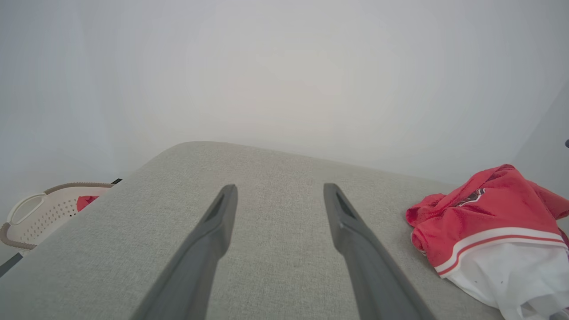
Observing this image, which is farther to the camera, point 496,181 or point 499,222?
point 496,181

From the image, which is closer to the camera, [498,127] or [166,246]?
[166,246]

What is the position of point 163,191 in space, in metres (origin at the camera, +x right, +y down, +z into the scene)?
(-0.187, 0.058, 0.339)

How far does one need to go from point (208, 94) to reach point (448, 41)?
65.1cm

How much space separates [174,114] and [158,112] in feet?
0.180

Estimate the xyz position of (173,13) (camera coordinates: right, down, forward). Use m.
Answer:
(-0.281, -0.360, 0.545)

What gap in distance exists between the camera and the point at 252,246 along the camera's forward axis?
0.268m

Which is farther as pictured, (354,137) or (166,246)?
(354,137)

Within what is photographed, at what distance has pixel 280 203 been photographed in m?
0.334

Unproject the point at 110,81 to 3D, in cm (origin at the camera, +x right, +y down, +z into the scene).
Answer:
(-53.7, -22.8, 66.1)

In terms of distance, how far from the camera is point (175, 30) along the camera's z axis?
0.567 metres

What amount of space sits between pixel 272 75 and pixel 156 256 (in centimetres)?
50.4

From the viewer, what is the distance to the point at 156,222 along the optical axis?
28.5 centimetres

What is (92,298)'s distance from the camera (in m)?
0.204

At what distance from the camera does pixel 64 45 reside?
55.5 cm

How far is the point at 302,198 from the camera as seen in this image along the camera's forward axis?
350 mm

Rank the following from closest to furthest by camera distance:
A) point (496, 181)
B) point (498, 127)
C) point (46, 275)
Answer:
point (46, 275), point (496, 181), point (498, 127)

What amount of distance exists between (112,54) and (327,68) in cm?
61.9

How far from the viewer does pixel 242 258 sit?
25.5 cm

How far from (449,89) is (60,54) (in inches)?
41.21

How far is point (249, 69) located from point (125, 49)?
0.360 m

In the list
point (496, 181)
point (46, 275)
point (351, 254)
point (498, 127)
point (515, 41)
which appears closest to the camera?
point (351, 254)

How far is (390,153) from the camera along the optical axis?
27.12 inches
